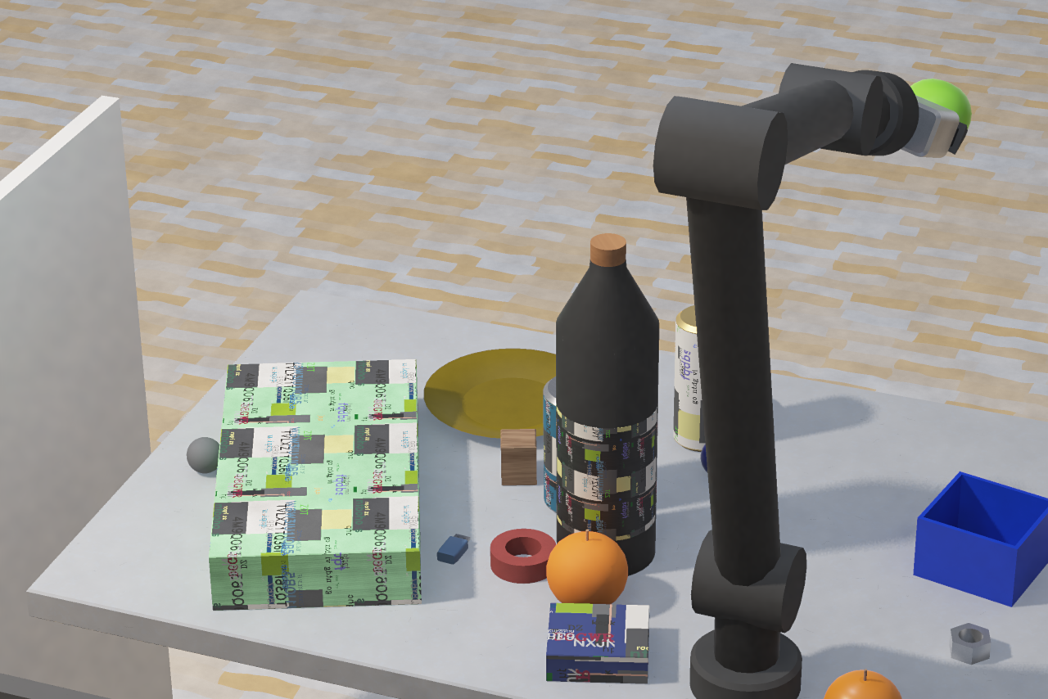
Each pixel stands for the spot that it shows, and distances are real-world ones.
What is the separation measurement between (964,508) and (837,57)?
2852 mm

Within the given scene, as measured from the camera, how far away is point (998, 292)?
444.8cm

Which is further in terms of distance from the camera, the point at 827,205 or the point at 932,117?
the point at 827,205

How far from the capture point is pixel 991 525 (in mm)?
2476

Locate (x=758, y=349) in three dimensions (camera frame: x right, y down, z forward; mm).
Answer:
(172, 0, 2044)

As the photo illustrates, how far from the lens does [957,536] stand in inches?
94.27

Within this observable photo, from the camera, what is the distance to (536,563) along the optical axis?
7.961ft

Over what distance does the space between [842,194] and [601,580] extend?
248.3 cm

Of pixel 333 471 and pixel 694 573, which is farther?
pixel 333 471

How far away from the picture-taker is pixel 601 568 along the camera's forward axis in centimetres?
235.9

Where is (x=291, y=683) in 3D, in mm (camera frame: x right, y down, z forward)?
(-298, 429, 3567)

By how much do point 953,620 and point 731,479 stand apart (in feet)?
1.16

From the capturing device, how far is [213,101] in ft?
16.73

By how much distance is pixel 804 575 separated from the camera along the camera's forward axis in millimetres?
2259

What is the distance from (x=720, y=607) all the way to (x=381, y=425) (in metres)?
0.46

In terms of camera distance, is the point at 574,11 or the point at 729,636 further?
the point at 574,11

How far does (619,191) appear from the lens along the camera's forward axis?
476.7 centimetres
